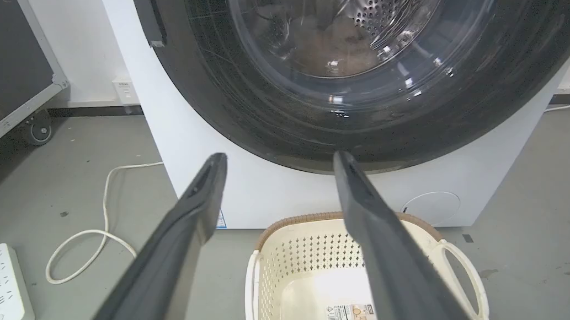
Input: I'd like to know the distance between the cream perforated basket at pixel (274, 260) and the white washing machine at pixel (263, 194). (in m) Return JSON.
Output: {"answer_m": 0.119}
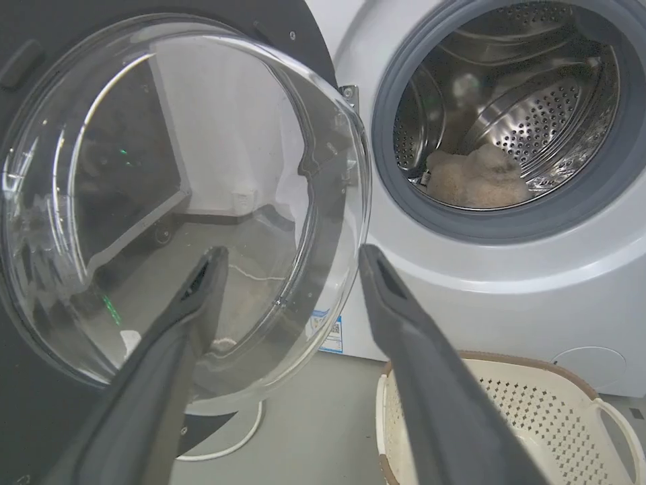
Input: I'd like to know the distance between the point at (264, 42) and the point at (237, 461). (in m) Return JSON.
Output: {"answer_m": 0.637}
